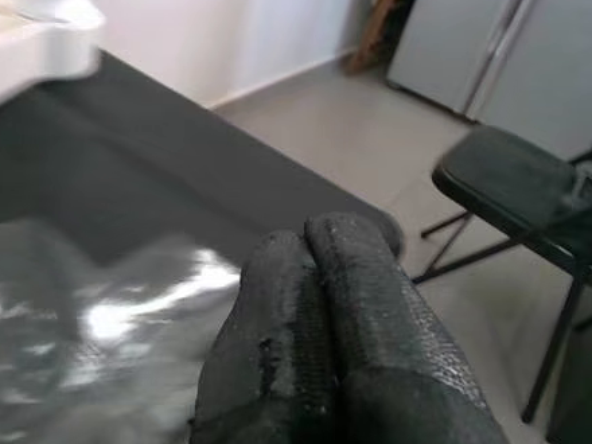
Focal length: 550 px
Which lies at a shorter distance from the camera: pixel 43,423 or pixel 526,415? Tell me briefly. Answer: Pixel 43,423, by the look of it.
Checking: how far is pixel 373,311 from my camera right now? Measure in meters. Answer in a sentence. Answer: The camera is 0.068m from pixel 373,311.
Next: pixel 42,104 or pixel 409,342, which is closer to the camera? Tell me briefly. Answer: Pixel 409,342, by the look of it.
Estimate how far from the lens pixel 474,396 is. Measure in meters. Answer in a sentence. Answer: It's 0.063m away.
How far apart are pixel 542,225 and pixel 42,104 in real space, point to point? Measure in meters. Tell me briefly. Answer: Around 0.907m, point to point.
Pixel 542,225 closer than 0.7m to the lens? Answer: Nope.
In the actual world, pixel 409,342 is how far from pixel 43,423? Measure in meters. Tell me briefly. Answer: Approximately 0.162m.
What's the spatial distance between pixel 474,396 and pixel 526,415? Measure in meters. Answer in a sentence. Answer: It comes to 1.265m.
